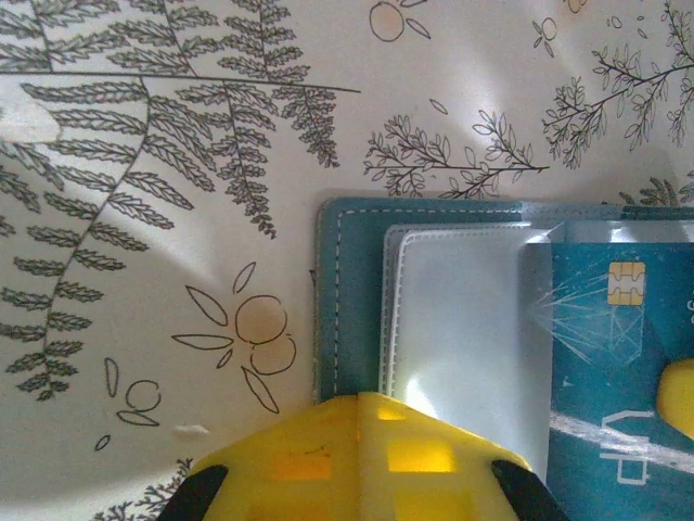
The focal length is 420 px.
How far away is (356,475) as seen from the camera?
0.200 feet

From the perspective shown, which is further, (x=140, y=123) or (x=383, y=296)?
(x=383, y=296)

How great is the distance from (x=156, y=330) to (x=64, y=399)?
0.058 feet

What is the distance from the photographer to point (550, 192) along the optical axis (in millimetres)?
120

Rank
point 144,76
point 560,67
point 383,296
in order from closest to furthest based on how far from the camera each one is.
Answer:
point 144,76, point 383,296, point 560,67

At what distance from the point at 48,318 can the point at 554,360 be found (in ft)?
0.38

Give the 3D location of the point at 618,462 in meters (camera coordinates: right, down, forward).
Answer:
(0.072, 0.054, 0.112)

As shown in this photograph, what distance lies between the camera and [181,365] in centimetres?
7.7

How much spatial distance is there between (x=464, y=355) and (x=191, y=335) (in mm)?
64

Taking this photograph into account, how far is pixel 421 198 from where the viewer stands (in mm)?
97

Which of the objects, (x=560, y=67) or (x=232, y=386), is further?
(x=560, y=67)

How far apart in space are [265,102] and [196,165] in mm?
17

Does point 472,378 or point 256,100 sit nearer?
point 256,100

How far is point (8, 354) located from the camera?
6.4cm

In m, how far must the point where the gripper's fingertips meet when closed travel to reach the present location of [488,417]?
0.04

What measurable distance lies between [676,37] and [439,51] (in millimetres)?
103

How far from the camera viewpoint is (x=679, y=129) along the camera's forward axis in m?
0.15

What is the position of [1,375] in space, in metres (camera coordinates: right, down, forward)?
(-0.054, 0.018, 0.064)

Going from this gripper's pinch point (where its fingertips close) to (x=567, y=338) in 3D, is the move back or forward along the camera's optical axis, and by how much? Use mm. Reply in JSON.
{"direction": "forward", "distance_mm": 20}

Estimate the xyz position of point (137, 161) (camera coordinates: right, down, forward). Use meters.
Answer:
(-0.035, -0.017, 0.069)

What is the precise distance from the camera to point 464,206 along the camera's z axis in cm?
10.2

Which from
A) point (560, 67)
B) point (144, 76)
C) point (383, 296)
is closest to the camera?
point (144, 76)

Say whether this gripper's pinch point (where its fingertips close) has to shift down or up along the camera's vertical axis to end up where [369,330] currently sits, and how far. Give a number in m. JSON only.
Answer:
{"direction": "up", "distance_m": 0.019}

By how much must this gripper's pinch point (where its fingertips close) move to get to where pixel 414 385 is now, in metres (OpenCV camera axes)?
(0.013, -0.006, 0.003)

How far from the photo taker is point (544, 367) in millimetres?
115

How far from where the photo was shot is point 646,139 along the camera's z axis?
140mm

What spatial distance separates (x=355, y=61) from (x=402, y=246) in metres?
0.04
